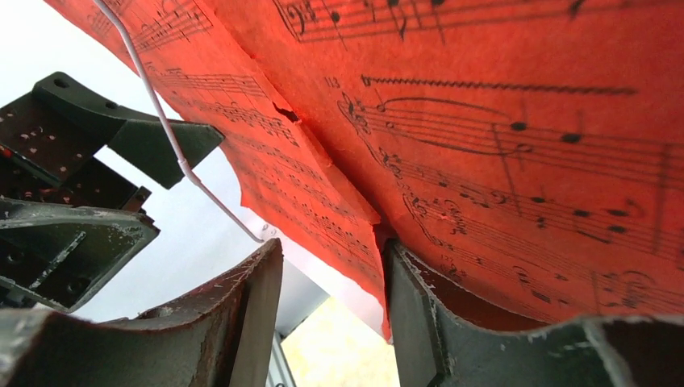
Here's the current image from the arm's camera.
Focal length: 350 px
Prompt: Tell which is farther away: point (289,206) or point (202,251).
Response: Point (202,251), it's more distant.

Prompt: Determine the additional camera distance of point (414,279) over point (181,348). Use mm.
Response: 45 millimetres, approximately.

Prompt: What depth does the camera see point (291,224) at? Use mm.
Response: The depth is 230 millimetres.

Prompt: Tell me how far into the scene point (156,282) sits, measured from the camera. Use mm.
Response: Roughly 707 millimetres from the viewpoint.

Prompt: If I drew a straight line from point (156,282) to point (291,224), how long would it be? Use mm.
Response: I'd say 610 millimetres.

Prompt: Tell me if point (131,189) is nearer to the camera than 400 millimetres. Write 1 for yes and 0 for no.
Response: 1

